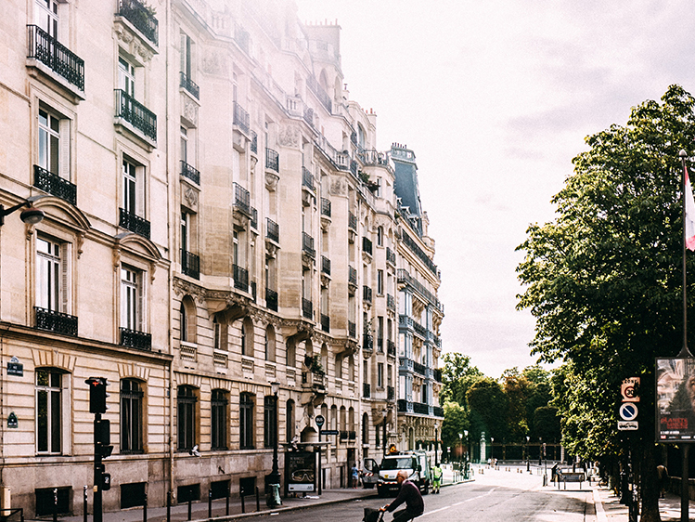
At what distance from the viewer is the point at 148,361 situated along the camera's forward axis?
3669cm

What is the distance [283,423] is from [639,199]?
3020cm

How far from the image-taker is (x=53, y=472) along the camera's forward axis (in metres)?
29.2

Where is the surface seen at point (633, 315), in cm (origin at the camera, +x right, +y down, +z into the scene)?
(761, 145, 2823)

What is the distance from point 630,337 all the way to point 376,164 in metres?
52.0

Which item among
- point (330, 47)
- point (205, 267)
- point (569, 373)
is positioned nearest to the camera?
point (569, 373)

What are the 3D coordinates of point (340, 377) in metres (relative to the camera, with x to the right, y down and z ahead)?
(-0.48, 7.44, 66.64)

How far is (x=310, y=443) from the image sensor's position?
4838cm

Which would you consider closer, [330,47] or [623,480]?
[623,480]

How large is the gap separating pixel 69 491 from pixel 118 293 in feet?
23.4

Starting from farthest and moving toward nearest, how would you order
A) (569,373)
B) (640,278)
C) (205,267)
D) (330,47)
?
(330,47) > (205,267) > (569,373) > (640,278)

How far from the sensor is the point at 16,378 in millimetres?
27338

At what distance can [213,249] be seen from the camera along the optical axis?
42.6 meters

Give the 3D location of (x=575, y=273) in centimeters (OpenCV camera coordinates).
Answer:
(610, 34, 2829)

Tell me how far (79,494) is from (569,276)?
15.6 meters

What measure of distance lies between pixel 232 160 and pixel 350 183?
25.5m

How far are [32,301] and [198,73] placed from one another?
17320 millimetres

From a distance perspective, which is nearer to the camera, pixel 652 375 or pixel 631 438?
pixel 652 375

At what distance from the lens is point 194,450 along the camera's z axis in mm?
39697

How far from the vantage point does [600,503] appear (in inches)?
1699

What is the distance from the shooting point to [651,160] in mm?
28570

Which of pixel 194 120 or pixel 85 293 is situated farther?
pixel 194 120

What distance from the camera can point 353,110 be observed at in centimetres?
7753
